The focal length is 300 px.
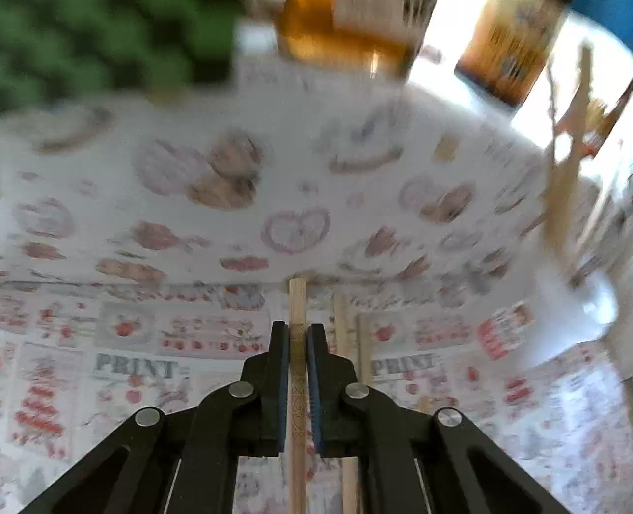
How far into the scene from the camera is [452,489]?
47 millimetres

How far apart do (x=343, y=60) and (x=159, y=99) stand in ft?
0.23

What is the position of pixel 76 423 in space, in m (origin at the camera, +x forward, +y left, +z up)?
(0.111, 0.135, -0.098)

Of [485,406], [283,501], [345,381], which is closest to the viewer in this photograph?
[345,381]

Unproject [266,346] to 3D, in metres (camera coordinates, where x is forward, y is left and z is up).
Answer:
(0.182, 0.031, -0.056)

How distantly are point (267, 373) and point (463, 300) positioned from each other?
8.58 inches

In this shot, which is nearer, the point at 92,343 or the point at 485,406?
the point at 92,343

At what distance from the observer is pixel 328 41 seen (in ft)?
0.30

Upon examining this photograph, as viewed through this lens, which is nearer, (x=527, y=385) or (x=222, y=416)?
(x=222, y=416)

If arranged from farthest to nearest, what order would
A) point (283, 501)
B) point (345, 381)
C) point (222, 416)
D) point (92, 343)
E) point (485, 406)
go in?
point (485, 406) > point (92, 343) > point (283, 501) > point (345, 381) > point (222, 416)

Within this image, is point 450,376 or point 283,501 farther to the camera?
point 450,376

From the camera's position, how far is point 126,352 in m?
0.15

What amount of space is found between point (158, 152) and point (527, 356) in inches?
12.60

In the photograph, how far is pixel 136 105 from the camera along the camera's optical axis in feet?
0.25

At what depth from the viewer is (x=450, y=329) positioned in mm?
225

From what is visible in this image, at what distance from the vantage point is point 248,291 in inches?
7.96

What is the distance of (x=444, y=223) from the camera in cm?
16.9

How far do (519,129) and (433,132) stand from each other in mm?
84

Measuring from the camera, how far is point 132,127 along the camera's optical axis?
8.2cm

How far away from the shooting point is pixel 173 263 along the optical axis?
5.88 inches

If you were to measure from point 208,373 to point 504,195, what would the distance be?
0.21 metres

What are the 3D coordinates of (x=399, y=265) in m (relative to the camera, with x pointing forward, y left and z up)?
(0.196, -0.055, -0.006)

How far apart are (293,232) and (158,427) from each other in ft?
0.36
